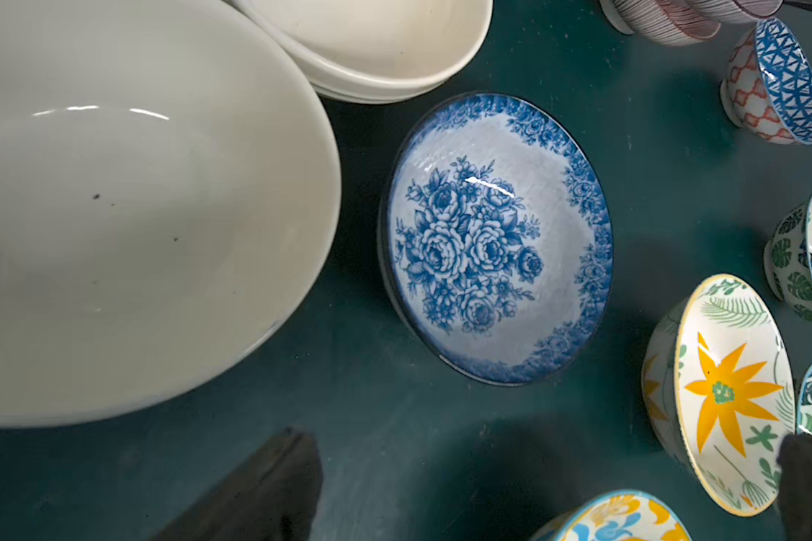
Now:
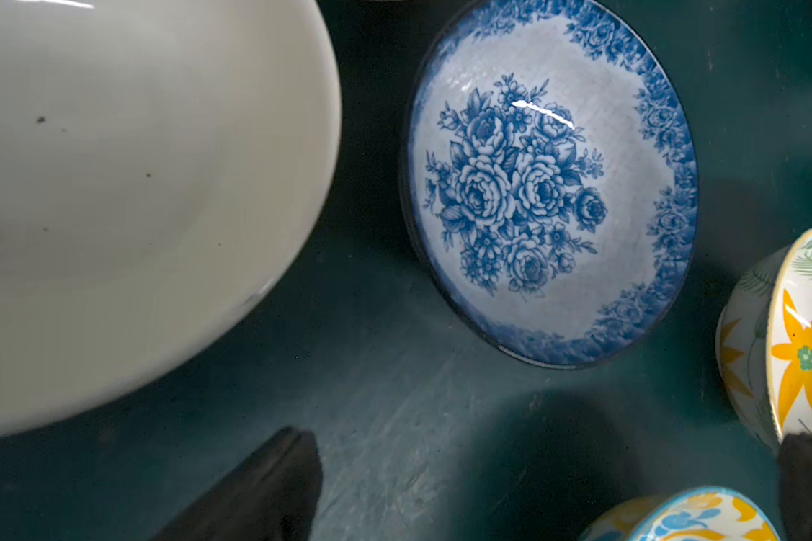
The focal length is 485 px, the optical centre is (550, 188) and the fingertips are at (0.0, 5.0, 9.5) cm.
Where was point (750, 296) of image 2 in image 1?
[664, 335]
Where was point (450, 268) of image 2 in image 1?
[415, 311]
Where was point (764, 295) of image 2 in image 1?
[673, 332]
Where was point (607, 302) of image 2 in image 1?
[542, 338]
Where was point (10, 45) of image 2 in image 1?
[74, 140]
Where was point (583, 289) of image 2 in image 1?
[523, 328]
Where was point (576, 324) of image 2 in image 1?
[517, 355]
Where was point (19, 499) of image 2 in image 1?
[50, 511]
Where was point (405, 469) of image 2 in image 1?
[372, 490]
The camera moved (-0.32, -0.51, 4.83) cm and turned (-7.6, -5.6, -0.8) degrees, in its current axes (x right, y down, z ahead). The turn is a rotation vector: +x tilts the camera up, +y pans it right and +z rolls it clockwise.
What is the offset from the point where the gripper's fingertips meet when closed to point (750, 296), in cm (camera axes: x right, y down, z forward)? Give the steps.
In image 1: (664, 335)
Lens distortion: small
Corrected for the turn = (664, 335) rotated by (7.6, 5.6, 0.8) degrees = (709, 272)
Disparity in x = 709 - 750 = -41 px
Pixels from centre = 709 - 550 = 159 px
Depth = (focal length * move right - pixels from centre * move ahead) / disparity = (485 * (-0.32) - 159 * 4.83) / (-41) = (-155.2 - 767.97) / (-41) = -923.17 / (-41) = 22.5 cm
Right of the camera: about 9.3 cm
Down from the camera: about 4.7 cm
From the fingertips = (right, down, depth) - fingertips = (9.3, 4.7, 22.5) - (0.0, 5.0, 9.5) = (9.3, -0.3, 13.0) cm
Between the fingers? no
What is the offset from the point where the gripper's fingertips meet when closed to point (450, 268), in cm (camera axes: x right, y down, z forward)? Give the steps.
In image 1: (415, 311)
Lens distortion: small, but non-square pixels can throw off triangulation
Depth: about 16.5 cm
Right of the camera = (x - centre x) * depth / focal length = (450 - 550) * 16.5 / 485 = -3.4 cm
Down from the camera = (y - centre y) * depth / focal length = (268 - 188) * 16.5 / 485 = 2.7 cm
From the fingertips = (right, down, depth) - fingertips = (-3.4, 2.7, 16.5) - (0.0, 5.0, 9.5) = (-3.4, -2.3, 7.0) cm
Between the fingers? no
